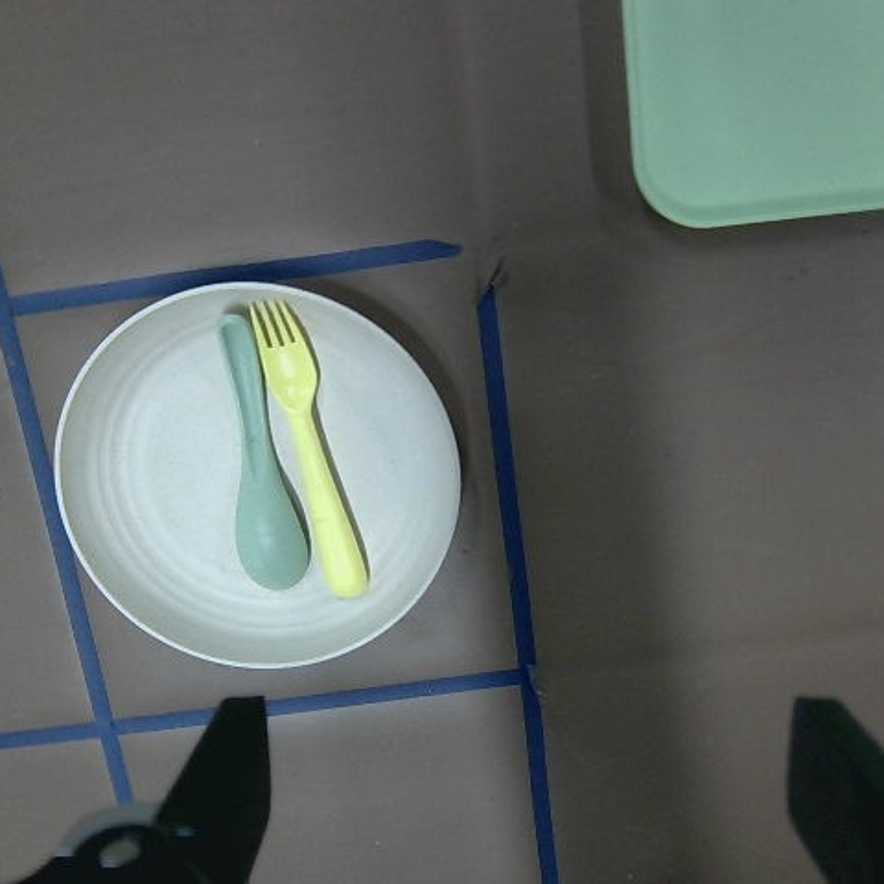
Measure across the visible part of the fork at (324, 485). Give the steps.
Real size: about 16.3 cm
Opposite edges: (270, 300), (356, 595)
Size in the image = sqrt((356 - 270)^2 + (595 - 300)^2) = 307 px
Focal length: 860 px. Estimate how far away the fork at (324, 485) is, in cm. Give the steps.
Depth = focal length * real size / size in the image = 860 * 16.3 / 307 = 45.7 cm
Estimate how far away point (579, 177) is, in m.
0.427
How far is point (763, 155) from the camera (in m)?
0.424
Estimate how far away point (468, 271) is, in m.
0.438
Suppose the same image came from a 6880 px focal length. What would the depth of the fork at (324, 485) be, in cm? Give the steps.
Depth = focal length * real size / size in the image = 6880 * 16.3 / 307 = 365.3 cm
